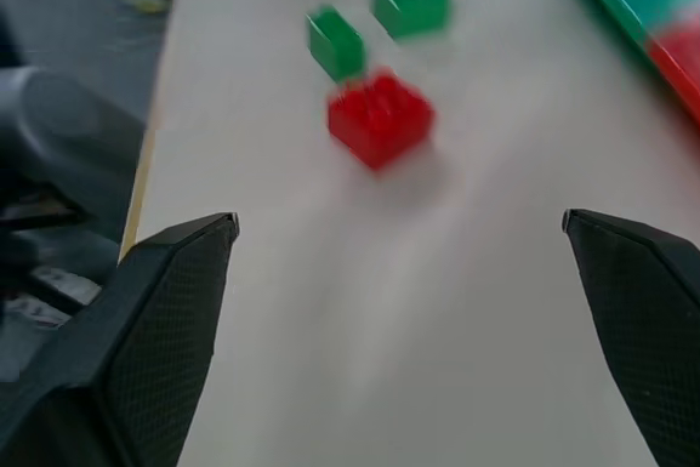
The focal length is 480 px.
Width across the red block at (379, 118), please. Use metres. ~0.037 metres.
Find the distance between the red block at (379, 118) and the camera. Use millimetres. ~186 millimetres.
